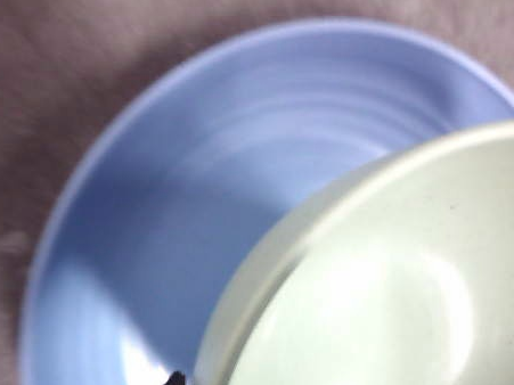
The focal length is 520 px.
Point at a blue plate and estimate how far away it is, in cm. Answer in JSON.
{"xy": [245, 130], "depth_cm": 17.5}
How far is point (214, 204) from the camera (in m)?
0.18
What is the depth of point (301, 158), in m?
0.18
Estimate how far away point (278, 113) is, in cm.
17.6
